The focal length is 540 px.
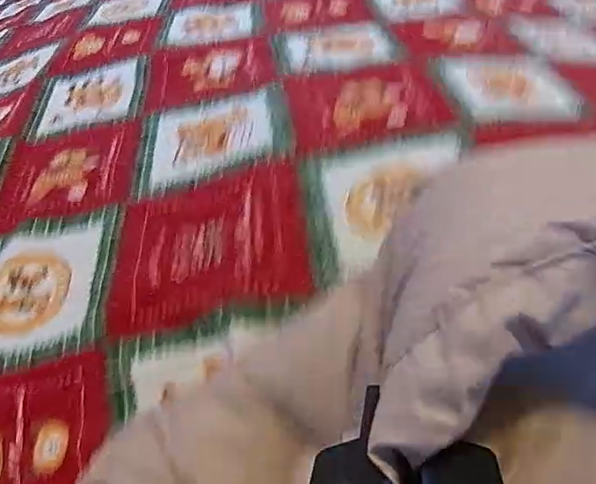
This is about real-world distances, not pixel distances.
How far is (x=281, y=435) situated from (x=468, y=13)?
416 mm

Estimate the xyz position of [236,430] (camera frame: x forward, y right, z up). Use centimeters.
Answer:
(14.9, -1.9, -5.4)

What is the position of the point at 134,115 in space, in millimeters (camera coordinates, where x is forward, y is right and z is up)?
(347, -112, 84)

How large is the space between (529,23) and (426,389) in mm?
436

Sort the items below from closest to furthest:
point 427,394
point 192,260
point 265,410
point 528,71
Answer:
point 427,394, point 265,410, point 192,260, point 528,71

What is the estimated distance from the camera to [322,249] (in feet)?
0.779

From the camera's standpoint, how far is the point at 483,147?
0.278m

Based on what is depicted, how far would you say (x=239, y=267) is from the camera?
0.778 feet

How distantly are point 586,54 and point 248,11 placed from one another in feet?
0.974

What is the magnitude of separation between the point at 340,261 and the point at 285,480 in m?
0.109

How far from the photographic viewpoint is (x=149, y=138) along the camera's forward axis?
32.5 cm

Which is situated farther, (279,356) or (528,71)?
(528,71)

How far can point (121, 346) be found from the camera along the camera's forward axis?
0.710 ft

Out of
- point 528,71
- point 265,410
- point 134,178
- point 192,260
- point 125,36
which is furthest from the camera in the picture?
point 125,36

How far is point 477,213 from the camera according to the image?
0.103m

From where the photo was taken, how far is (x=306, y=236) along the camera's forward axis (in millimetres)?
245

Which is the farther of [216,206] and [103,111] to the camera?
[103,111]

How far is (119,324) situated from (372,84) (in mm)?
215

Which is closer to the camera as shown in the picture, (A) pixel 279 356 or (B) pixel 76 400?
(A) pixel 279 356

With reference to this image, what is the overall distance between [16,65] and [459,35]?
15.81 inches

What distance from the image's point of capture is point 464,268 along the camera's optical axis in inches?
3.69

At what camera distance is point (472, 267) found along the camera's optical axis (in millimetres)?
93

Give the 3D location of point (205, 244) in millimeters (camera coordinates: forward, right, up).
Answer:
(251, -44, -1)
